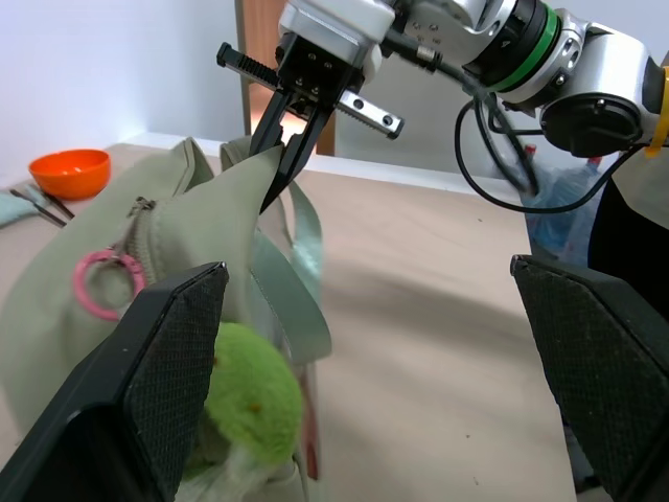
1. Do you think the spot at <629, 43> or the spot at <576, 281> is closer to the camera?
That would be the spot at <576, 281>.
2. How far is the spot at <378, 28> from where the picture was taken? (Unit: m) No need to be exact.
It's 0.20 m away.
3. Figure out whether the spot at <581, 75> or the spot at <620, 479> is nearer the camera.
It's the spot at <620, 479>.
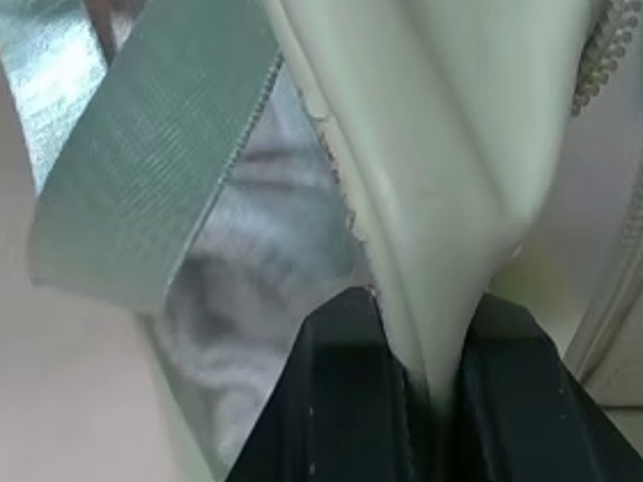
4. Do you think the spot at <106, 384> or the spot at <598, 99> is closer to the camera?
That would be the spot at <598, 99>.
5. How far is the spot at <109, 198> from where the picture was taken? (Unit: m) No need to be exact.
It's 0.13 m away.
